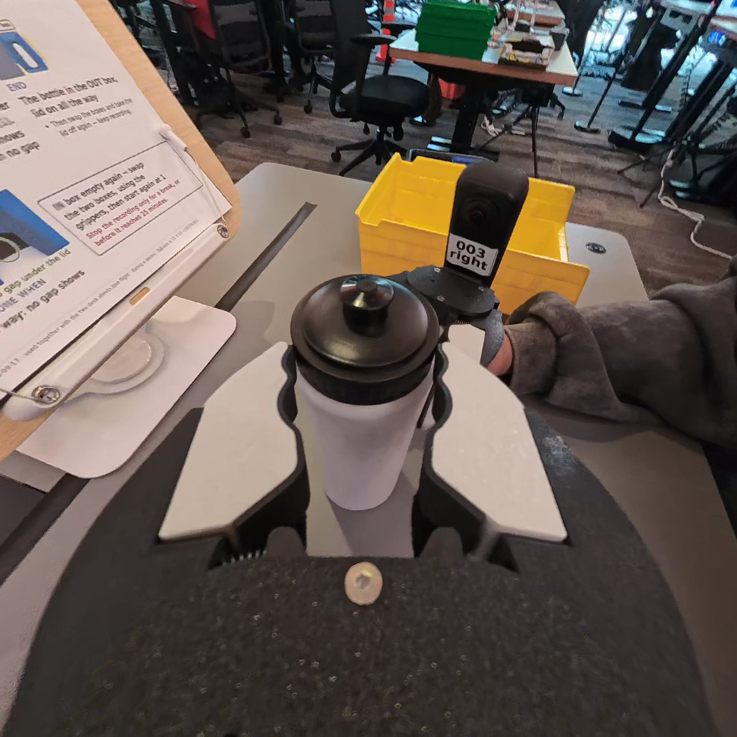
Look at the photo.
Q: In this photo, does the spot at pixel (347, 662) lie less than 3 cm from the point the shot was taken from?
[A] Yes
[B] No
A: [B]
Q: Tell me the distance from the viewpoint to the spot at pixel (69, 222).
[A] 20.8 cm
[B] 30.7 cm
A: [A]
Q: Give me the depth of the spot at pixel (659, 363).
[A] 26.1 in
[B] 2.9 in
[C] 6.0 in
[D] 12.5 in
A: [D]
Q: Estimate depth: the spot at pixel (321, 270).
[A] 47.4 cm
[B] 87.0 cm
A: [A]
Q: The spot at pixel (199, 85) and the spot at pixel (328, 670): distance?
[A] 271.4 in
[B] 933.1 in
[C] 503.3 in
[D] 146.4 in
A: [D]
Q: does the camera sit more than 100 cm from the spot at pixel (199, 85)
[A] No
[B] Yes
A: [B]
